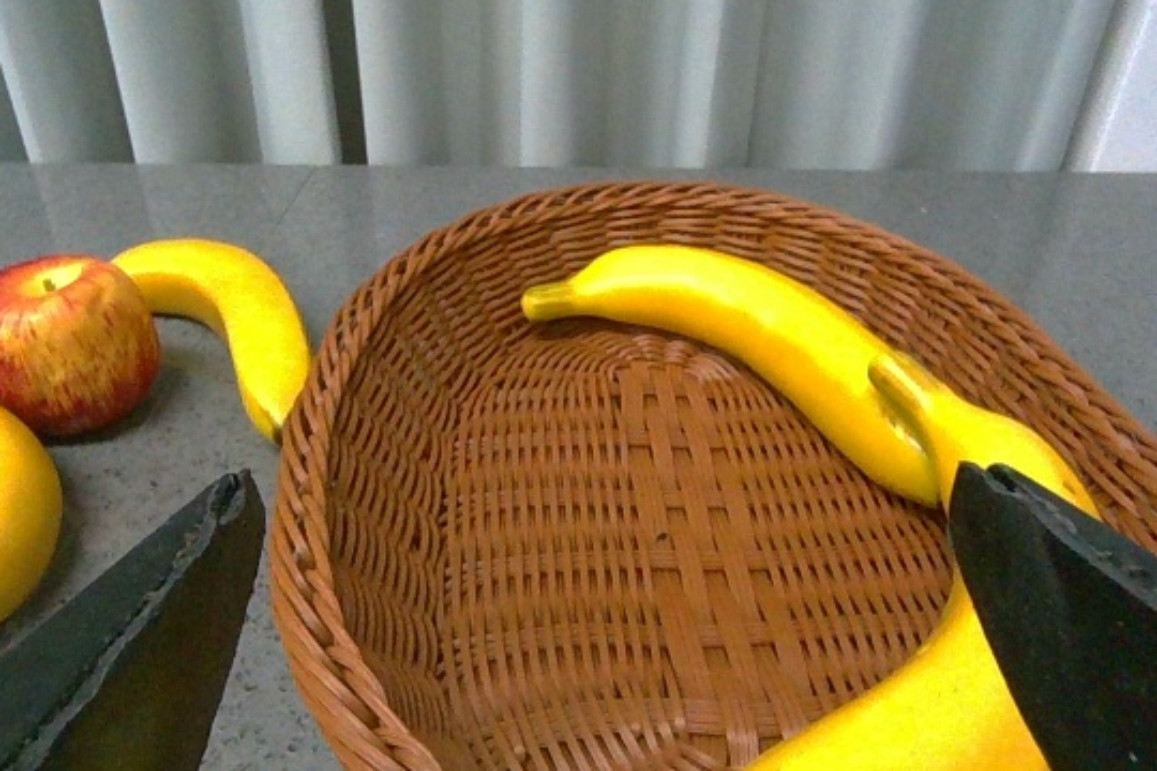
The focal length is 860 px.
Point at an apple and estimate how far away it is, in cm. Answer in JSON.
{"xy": [54, 328], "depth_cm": 32.8}
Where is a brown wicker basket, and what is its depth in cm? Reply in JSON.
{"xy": [579, 566], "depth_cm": 27.9}
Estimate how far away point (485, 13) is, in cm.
60.8
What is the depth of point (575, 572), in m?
0.28
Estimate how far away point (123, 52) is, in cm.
59.5
